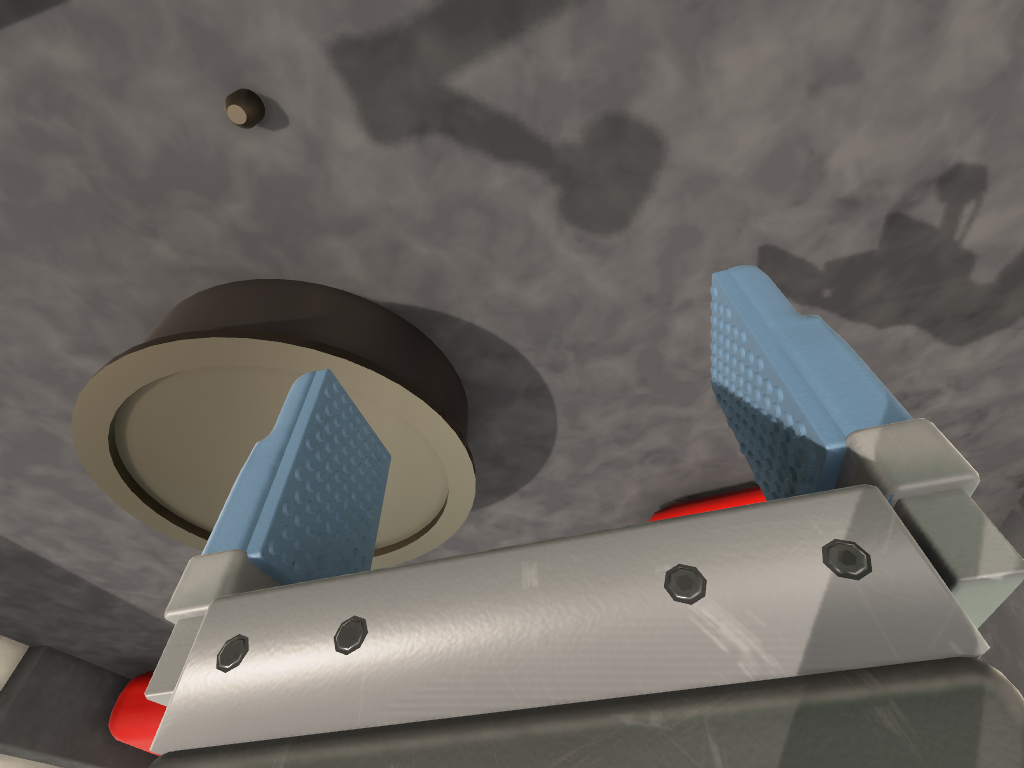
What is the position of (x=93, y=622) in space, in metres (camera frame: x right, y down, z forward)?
(-0.771, 0.439, 0.907)

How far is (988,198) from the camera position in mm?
414

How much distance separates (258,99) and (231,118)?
2.4 cm

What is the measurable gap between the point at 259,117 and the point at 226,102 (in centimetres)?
2.0

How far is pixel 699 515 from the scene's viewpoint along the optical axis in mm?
64

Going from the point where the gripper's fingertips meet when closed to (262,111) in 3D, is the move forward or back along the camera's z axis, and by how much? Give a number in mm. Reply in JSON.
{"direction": "forward", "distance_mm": 216}

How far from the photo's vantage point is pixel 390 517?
547 millimetres

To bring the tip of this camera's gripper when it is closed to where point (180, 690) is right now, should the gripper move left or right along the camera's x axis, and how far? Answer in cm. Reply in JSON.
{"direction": "left", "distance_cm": 4.8}

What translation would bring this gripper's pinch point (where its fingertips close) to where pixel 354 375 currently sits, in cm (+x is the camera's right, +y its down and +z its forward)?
(-12.9, -0.5, 26.0)

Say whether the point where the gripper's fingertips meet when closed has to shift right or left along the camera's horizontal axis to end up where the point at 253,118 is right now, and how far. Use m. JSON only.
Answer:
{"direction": "left", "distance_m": 0.182}

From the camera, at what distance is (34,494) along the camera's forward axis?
2.111 feet

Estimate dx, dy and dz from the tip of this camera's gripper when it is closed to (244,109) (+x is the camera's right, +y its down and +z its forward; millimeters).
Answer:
(-185, -184, 201)

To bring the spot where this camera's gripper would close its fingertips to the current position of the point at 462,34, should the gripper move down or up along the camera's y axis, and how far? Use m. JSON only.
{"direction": "up", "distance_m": 0.229}

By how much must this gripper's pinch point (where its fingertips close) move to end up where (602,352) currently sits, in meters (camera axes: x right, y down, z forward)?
(0.090, -0.031, 0.382)

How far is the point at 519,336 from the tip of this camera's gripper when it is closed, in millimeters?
367

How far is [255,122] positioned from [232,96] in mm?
19

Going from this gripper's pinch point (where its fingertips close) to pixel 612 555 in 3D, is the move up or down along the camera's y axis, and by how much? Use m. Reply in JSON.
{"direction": "down", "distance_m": 0.024}

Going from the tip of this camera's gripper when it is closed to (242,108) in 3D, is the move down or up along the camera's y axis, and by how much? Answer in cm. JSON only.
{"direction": "up", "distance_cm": 18.4}

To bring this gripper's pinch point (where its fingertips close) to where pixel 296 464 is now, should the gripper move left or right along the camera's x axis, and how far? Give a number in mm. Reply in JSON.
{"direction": "left", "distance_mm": 50}

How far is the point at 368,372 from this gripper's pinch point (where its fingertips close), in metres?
0.28
